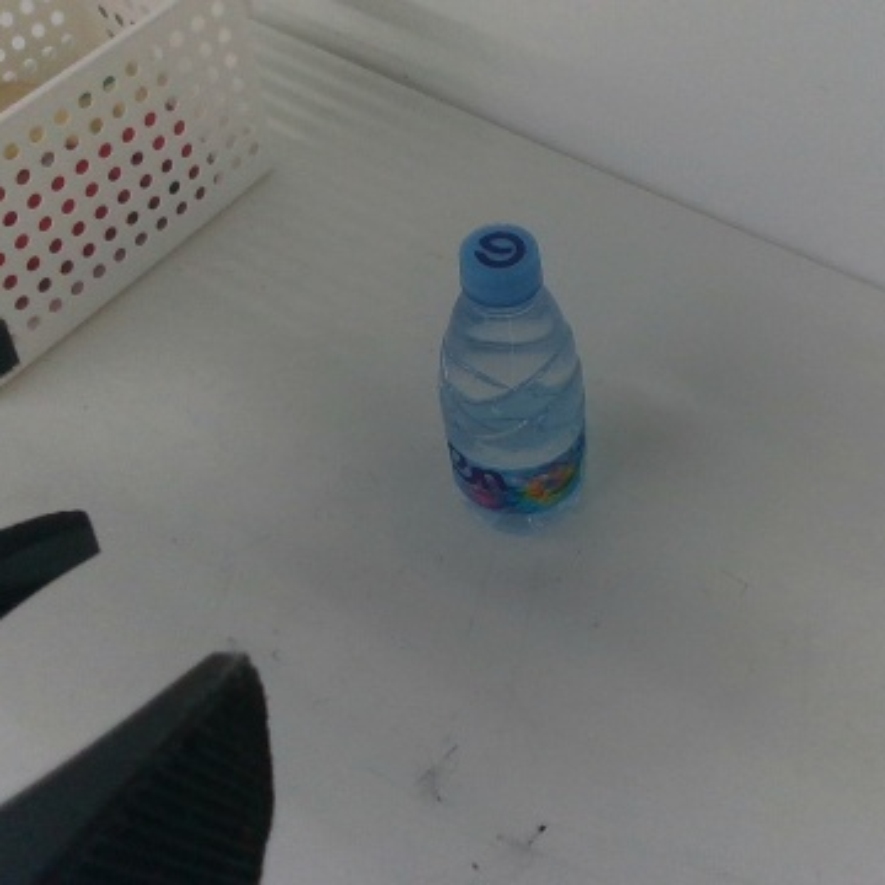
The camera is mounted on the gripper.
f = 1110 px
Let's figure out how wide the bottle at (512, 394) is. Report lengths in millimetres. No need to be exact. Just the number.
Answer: 59
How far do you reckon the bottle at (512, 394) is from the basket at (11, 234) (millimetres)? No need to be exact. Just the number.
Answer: 269
